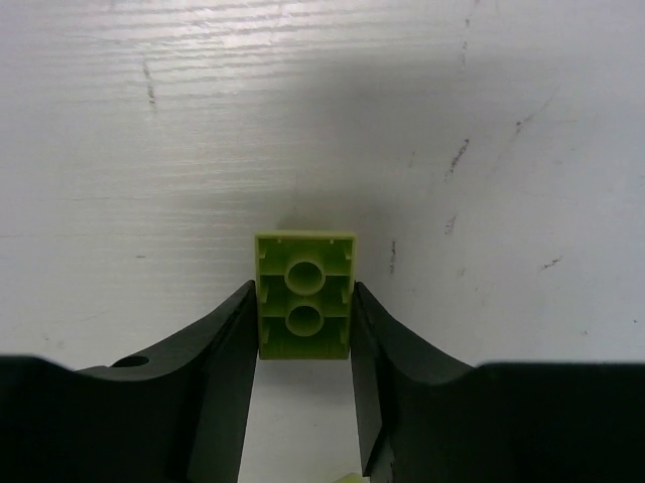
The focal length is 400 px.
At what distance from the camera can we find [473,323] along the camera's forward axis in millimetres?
166

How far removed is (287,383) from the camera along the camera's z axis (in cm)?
17.6

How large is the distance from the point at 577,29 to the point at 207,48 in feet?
0.386

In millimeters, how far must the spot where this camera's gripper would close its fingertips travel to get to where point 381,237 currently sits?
35

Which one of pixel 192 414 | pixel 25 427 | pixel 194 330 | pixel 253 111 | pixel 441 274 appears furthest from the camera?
pixel 441 274

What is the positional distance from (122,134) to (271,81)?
0.054 metres

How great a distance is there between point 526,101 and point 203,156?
0.112 meters

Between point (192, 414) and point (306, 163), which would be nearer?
point (192, 414)

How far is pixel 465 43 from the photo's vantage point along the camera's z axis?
0.125 meters

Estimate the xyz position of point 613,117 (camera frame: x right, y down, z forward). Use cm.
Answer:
(10.0, -4.5, 13.4)

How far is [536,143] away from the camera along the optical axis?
0.137 meters

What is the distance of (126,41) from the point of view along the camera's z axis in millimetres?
122

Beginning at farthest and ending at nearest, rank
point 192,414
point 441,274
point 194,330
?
point 441,274, point 194,330, point 192,414

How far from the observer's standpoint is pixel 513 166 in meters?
0.140

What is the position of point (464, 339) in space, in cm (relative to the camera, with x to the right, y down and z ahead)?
(6.1, 4.0, 16.9)

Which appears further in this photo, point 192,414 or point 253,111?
point 253,111

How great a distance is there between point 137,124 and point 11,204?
58 mm

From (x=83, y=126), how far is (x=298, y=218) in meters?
0.079

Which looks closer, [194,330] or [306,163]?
[194,330]

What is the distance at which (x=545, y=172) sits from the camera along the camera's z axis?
5.56 inches

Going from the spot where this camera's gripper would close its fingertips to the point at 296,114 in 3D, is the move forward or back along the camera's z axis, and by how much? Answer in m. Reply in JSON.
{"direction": "back", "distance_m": 0.018}

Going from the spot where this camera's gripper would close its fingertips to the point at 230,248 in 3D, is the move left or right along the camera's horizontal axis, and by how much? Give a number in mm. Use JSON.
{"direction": "left", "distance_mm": 29}

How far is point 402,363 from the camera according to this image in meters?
0.074

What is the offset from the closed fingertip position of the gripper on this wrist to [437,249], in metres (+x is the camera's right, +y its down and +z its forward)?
(0.051, -0.016, 0.003)

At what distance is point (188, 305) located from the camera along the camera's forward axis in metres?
0.159

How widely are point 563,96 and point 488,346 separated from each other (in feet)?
0.336

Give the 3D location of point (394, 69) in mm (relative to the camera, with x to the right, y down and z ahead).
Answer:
(23, -58, 127)
